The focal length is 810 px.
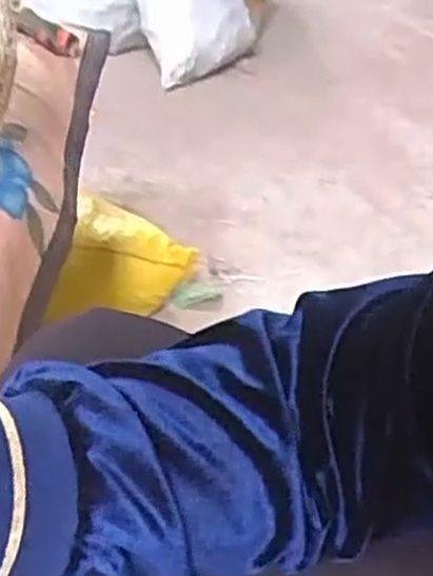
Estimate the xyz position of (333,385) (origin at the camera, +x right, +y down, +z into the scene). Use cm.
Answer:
(4.6, 3.9, 31.9)

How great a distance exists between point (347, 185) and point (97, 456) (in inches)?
64.07

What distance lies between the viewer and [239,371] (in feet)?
1.054

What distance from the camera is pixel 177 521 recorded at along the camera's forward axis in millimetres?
285

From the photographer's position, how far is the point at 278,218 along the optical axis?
66.86 inches

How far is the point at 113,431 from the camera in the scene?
27.3 cm

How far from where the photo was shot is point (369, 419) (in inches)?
12.15

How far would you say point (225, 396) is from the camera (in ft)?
1.013

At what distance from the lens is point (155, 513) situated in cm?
27.7

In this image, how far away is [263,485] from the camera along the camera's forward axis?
12.02 inches

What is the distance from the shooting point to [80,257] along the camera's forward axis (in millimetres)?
1202

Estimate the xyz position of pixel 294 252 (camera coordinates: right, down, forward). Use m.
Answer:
(0.148, -0.065, 1.548)

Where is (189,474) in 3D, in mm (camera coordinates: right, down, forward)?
(-10, 68, 290)
